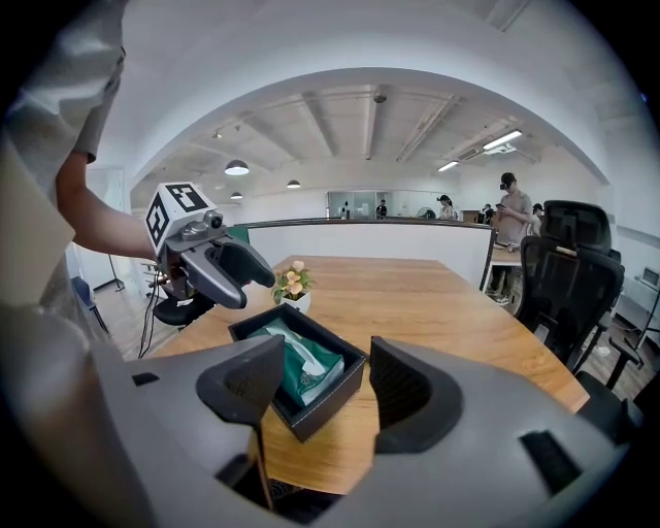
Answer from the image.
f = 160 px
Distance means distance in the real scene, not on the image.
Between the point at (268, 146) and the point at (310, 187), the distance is 6.9 ft.
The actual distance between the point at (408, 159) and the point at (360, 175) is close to 6.5 ft.
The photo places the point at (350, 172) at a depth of 17.5 ft.
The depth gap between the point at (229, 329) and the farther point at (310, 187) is 17.8 ft.
